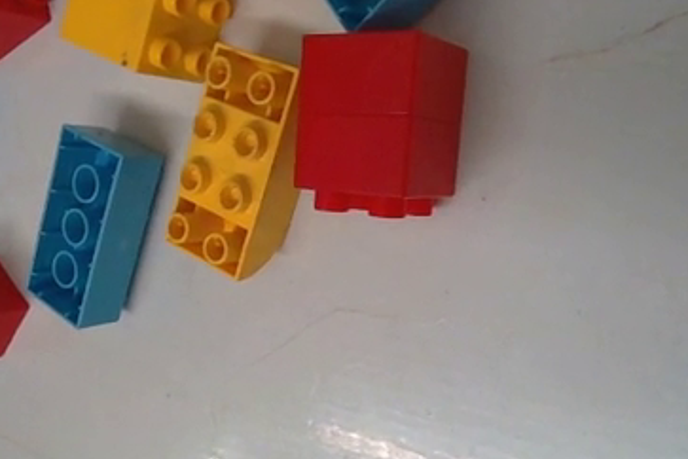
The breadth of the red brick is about 42 mm.
